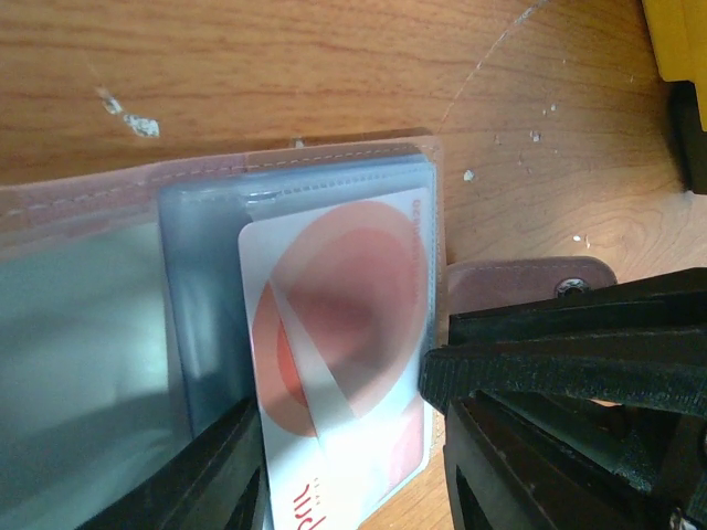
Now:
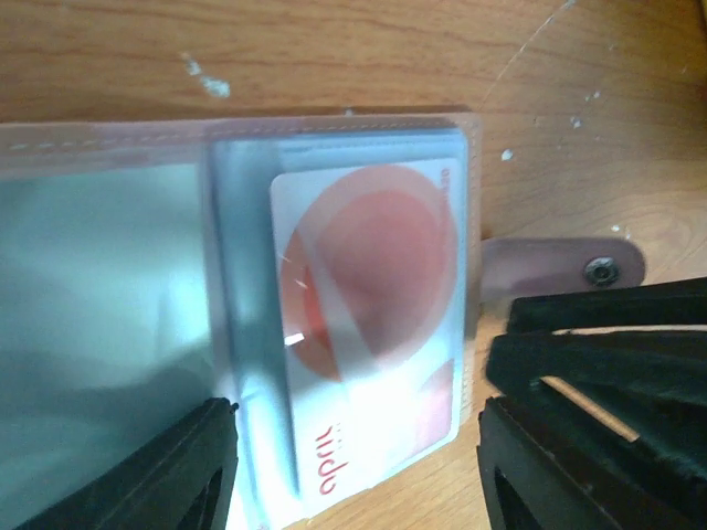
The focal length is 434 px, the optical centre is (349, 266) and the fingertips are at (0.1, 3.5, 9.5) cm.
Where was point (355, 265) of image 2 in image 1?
[328, 313]
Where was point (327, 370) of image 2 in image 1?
[303, 427]
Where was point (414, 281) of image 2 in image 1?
[387, 319]
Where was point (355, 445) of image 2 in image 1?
[333, 496]
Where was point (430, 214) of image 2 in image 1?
[402, 249]
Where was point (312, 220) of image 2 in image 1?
[283, 271]
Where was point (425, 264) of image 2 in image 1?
[398, 300]
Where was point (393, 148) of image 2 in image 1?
[363, 184]
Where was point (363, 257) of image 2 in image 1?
[336, 303]
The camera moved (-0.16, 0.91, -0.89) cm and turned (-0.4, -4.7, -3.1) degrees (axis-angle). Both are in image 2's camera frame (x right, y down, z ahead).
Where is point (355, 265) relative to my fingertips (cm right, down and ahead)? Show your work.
Match in image 1: (328, 313)
Lens distortion: small
With the camera's turn undone = (328, 313) rotated by (0.4, 4.7, 3.1) degrees = (361, 310)
Disparity in y = 310 − 265 = 45 px
Pixels from centre = 310 − 266 = 44 px
Depth = (focal length × move down − pixels from centre × move ahead) / disparity = (434 × 0.91 − 44 × (-0.89)) / 45 = (394.94 − (-39.16)) / 45 = 434.1 / 45 = 9.6 cm
Right of the camera = (x − centre x) × depth / focal length = (355 − 349) × 9.6 / 434 = 0.1 cm
Down from the camera = (y − centre y) × depth / focal length = (265 − 266) × 9.6 / 434 = 0.0 cm
Offset = (right, down, depth) − fingertips = (0.1, 0.0, 9.6) − (0.1, 3.5, 9.5) = (0.0, -3.5, 0.1) cm
Is that point where the fingertips would close? no
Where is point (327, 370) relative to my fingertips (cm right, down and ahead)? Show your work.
Match in image 1: (303, 427)
Lens distortion: small
With the camera's turn undone = (303, 427) rotated by (0.4, 4.7, 3.1) degrees = (330, 421)
Disparity in y = 421 − 370 = 51 px
Pixels from centre = 421 − 266 = 155 px
Depth = (focal length × move down − pixels from centre × move ahead) / disparity = (434 × 0.91 − 155 × (-0.89)) / 51 = (394.94 − (-137.95)) / 51 = 532.89 / 51 = 10.4 cm
Right of the camera = (x − centre x) × depth / focal length = (327 − 349) × 10.4 / 434 = -0.5 cm
Down from the camera = (y − centre y) × depth / focal length = (370 − 266) × 10.4 / 434 = 2.5 cm
Offset = (right, down, depth) − fingertips = (-0.5, 2.5, 10.4) − (0.1, 3.5, 9.5) = (-0.6, -1.0, 0.9) cm
Is that point where the fingertips would close? maybe
